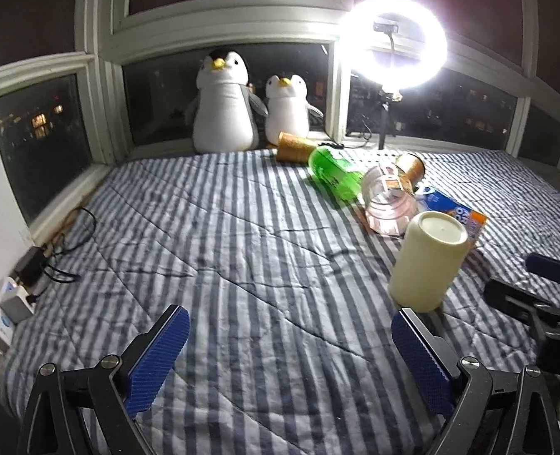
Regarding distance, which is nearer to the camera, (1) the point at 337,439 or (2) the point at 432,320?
(1) the point at 337,439

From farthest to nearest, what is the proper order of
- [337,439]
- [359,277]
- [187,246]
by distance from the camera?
[187,246] > [359,277] > [337,439]

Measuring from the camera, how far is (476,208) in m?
0.434

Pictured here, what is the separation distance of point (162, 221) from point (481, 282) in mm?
510

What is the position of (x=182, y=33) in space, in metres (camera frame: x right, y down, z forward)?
(-0.272, -0.529, 0.513)

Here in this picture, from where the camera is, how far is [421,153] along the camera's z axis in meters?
0.660

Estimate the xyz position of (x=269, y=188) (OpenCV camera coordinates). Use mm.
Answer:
(-20, -74, 484)

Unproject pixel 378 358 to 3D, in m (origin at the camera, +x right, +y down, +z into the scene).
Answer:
(0.094, 0.127, 0.211)

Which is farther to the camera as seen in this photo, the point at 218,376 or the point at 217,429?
the point at 218,376

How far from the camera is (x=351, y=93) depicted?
0.686 m

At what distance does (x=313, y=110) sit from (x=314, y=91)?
10.5 cm

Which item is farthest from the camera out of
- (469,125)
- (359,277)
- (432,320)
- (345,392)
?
(469,125)

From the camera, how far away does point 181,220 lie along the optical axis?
1.325ft

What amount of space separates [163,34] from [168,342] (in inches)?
30.13

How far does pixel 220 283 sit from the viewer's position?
0.297 metres

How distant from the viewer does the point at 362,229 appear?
0.381 meters

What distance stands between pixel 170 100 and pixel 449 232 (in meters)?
0.801

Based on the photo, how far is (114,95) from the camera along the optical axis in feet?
1.968

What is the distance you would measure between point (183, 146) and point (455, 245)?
75.7 centimetres

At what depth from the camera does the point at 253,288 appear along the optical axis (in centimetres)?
29.2

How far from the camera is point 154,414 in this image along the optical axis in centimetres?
16.6

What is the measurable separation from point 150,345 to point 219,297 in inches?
8.09

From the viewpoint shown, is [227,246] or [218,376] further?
[227,246]
